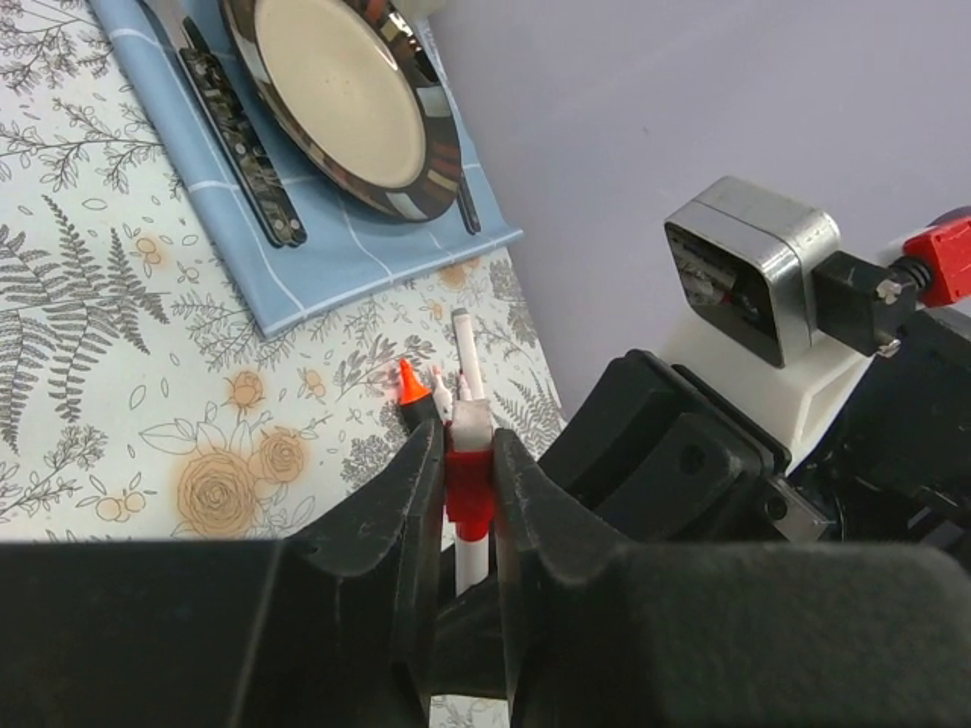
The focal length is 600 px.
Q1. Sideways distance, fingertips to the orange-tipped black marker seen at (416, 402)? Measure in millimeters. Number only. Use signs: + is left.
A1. 37

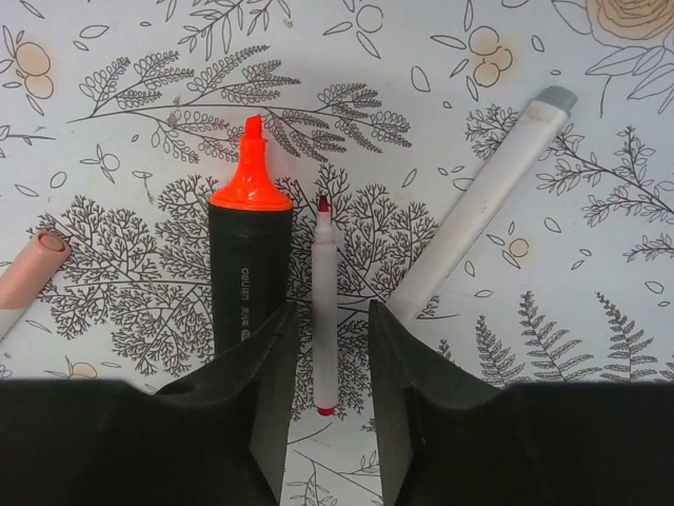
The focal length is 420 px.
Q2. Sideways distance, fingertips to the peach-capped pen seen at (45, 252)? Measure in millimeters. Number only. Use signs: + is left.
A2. 97

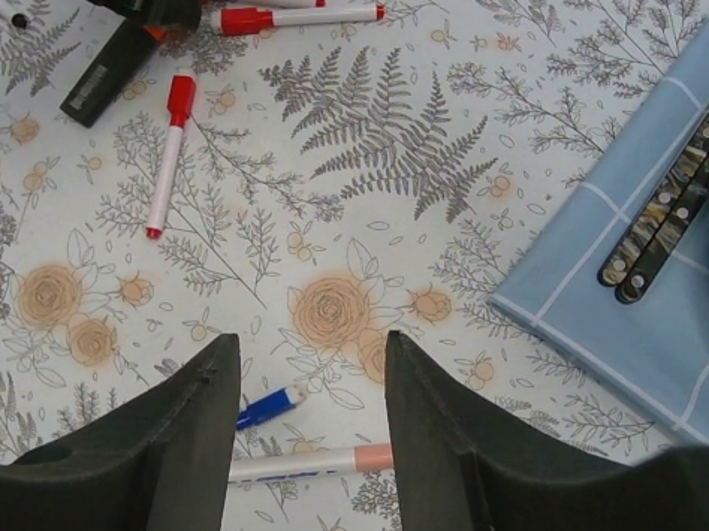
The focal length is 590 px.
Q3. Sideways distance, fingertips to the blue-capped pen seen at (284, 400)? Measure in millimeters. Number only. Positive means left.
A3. 16

